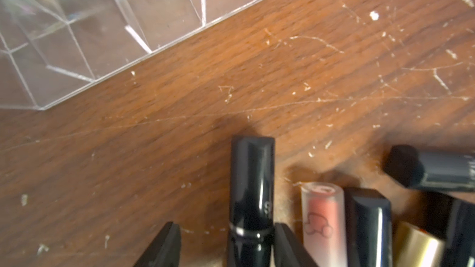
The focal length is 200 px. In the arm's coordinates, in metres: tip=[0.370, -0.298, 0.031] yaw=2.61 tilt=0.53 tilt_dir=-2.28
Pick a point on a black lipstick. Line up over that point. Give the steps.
Black lipstick: at (253, 190)
Going straight down, the gripper lands at: (224, 227)
Gap right in the image ≈ 0.012 m
Gap up in the image ≈ 0.019 m
Image right, in the arm's axes = (cos(yaw), sin(yaw)) = (cos(2.61), sin(2.61)) = (-0.862, 0.507)
Image up, in the arm's axes = (-sin(yaw), cos(yaw)) = (-0.507, -0.862)
Move = gap right × image right + gap up × image up = 0.012 × (-0.862, 0.507) + 0.019 × (-0.507, -0.862) = (-0.020, -0.010) m
Target = tip + move = (0.370, -0.298) + (-0.020, -0.010) = (0.350, -0.308) m
Distance to move = √((-0.020)² + (-0.010)²) = 0.022 m
Lined up already (within 0.02 m)? 0.022 ≥ 0.02, so no
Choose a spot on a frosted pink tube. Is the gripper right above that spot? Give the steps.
Frosted pink tube: at (322, 224)
Going straight down, the gripper lands at: (224, 227)
Gap right in the image ≈ 0.044 m
Gap up in the image ≈ 0.003 m
Image right, in the arm's axes = (cos(yaw), sin(yaw)) = (cos(2.61), sin(2.61)) = (-0.862, 0.507)
Image up, in the arm's axes = (-sin(yaw), cos(yaw)) = (-0.507, -0.862)
Move = gap right × image right + gap up × image up = 0.044 × (-0.862, 0.507) + 0.003 × (-0.507, -0.862) = (-0.039, 0.020) m
Target = tip + move = (0.370, -0.298) + (-0.039, 0.020) = (0.331, -0.278) m
Distance to move = √((-0.039)² + 0.020²) = 0.044 m
Lined up (within 0.02 m)? 0.044 ≥ 0.02, so no
